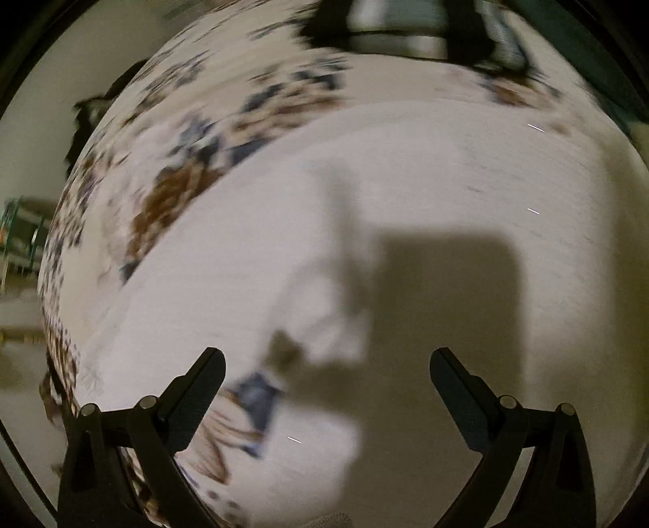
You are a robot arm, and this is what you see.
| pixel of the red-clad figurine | Red-clad figurine not found |
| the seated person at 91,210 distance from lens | No seated person in view |
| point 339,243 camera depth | 168 mm |
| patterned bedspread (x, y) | 170,195 |
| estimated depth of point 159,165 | 232 mm |
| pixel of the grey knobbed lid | Can't see any grey knobbed lid |
